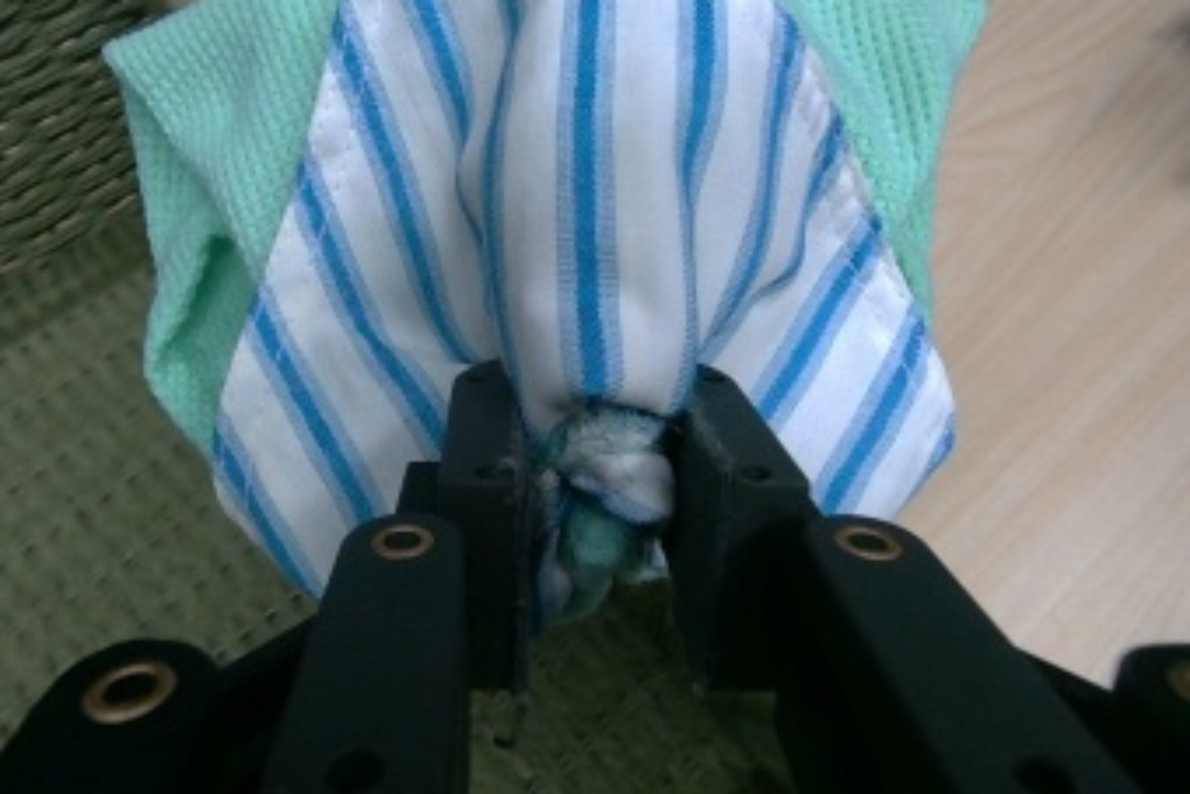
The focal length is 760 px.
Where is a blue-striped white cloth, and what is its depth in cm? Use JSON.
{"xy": [579, 208], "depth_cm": 8.6}
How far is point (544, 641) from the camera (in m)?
0.26
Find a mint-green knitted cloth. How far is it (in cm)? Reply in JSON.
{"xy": [218, 68], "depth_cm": 12.1}
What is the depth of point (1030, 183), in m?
0.34
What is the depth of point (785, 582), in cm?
7.5
